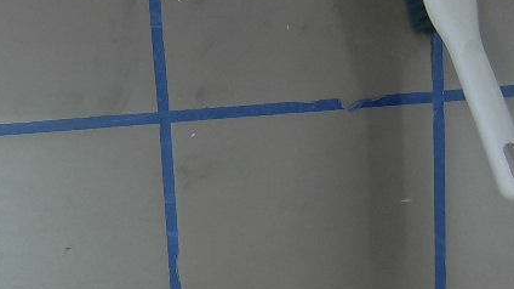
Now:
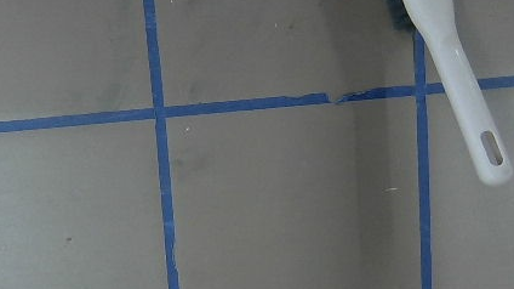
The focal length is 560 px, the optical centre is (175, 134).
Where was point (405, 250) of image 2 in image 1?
[419, 264]
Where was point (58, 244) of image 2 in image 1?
[56, 254]
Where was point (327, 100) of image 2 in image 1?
[341, 106]
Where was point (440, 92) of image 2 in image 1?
[459, 100]
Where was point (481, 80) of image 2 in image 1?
[504, 88]
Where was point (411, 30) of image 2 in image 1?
[430, 34]
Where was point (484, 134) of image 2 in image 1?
[506, 145]
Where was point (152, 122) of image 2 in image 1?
[156, 126]
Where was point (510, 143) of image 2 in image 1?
out of view
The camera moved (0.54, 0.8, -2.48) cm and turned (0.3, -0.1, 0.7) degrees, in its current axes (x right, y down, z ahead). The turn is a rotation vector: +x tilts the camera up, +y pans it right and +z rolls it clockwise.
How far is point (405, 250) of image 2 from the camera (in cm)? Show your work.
In image 1: (419, 264)
Lens distortion: small
With the camera's turn undone = (419, 264) rotated by (-0.3, 0.1, -0.7) degrees = (422, 264)
Shift in x = 422 - 405 = 17 px
Pixels from centre = 422 - 175 = 247 px
Depth = (focal length * move right - pixels from centre * move ahead) / shift = (560 * 0.54 - 247 * (-2.48)) / 17 = (302.4 - (-612.56)) / 17 = 914.96 / 17 = 53.8 cm
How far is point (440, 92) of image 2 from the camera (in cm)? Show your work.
In image 1: (459, 100)
Lens distortion: small
With the camera's turn undone = (459, 100) rotated by (-0.3, 0.1, -0.7) degrees = (460, 99)
Shift in x = 460 - 440 = 20 px
Pixels from centre = 460 - 175 = 285 px
Depth = (focal length * move right - pixels from centre * move ahead) / shift = (560 * 0.54 - 285 * (-2.48)) / 20 = (302.4 - (-706.8)) / 20 = 1009.2 / 20 = 50.5 cm
